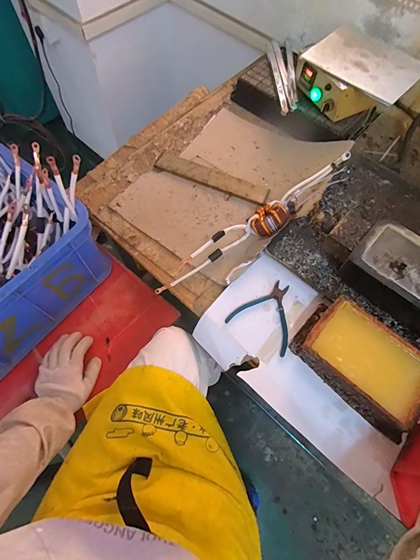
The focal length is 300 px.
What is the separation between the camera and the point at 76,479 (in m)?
0.46

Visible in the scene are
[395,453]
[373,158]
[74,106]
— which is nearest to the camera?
[395,453]

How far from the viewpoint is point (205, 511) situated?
0.43 meters

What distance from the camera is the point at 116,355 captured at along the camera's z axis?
635 mm

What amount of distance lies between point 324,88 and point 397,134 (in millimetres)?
278

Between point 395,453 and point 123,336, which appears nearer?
point 395,453

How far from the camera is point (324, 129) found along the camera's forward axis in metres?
0.78

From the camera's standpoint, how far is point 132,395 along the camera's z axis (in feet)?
1.70

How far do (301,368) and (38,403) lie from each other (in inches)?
18.31

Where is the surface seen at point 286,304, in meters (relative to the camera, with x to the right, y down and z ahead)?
(0.154, 0.051, 0.616)

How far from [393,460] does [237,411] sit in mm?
804

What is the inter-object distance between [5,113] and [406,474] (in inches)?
75.54

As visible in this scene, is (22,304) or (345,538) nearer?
(22,304)

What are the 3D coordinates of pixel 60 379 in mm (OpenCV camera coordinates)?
(-283, 188, 577)

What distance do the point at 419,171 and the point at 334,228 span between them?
0.39m

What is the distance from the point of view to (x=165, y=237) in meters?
0.70

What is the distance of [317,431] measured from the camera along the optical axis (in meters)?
0.52

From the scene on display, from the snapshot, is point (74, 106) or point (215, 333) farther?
point (74, 106)

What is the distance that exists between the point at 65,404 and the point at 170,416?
19.3 cm

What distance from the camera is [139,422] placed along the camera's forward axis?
1.628 feet

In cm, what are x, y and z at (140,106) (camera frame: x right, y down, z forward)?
(-35.9, -89.0, 156.4)

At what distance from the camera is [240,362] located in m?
0.57

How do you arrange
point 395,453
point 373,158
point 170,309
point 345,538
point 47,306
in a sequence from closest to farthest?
1. point 395,453
2. point 47,306
3. point 170,309
4. point 373,158
5. point 345,538
